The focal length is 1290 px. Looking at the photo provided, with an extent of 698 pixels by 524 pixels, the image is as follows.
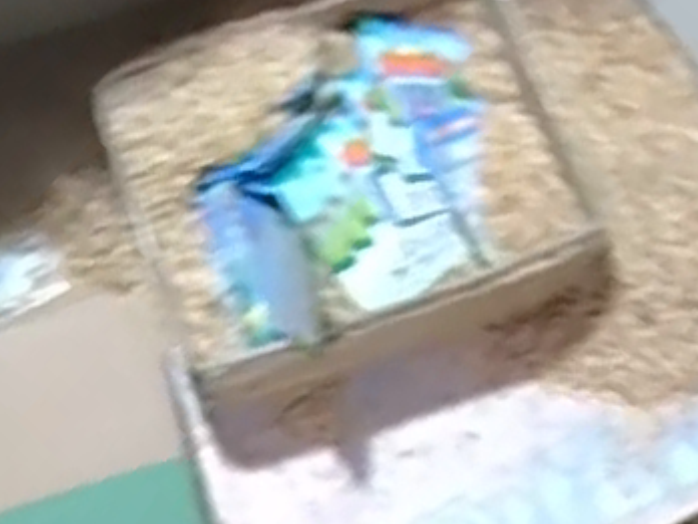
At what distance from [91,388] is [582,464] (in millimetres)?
256

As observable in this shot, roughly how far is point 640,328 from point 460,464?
0.119m

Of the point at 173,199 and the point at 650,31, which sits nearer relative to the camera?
the point at 173,199

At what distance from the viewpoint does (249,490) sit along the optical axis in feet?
2.218

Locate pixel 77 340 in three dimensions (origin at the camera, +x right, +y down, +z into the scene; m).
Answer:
(-0.137, 0.040, 0.647)

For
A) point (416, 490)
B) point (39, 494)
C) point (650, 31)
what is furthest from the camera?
point (650, 31)

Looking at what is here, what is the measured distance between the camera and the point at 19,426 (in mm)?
631

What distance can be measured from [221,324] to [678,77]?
12.22 inches

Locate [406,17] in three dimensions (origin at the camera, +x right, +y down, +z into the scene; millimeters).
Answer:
(31, -134, 706)

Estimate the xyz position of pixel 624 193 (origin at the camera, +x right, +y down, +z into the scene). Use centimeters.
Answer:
(14.7, -3.7, 69.9)

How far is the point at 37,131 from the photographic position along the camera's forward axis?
72.2cm

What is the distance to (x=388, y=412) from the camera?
0.695m

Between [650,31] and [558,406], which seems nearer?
[558,406]

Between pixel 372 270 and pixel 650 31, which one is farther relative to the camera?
pixel 650 31

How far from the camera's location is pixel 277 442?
2.253ft

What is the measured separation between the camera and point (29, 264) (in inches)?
28.01

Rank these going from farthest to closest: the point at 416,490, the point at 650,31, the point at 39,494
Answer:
the point at 650,31
the point at 416,490
the point at 39,494

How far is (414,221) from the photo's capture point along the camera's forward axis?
2.155ft

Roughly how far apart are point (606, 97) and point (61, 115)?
0.308m

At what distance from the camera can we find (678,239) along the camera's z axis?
694 mm

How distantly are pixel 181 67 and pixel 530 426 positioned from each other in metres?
0.263

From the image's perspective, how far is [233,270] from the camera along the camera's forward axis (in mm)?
644

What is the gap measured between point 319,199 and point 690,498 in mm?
245
